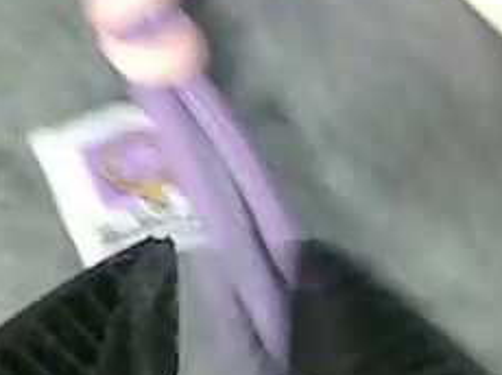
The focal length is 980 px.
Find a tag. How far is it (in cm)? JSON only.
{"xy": [112, 186], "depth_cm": 17.5}
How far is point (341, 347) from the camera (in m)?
0.110
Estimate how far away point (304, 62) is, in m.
0.168
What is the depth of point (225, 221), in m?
0.170
